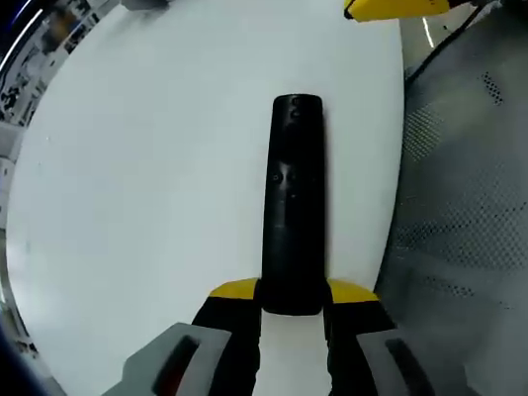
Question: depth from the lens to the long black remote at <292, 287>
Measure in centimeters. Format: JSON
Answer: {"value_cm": 10.5}

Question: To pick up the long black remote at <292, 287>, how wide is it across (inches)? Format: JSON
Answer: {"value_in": 1.4}

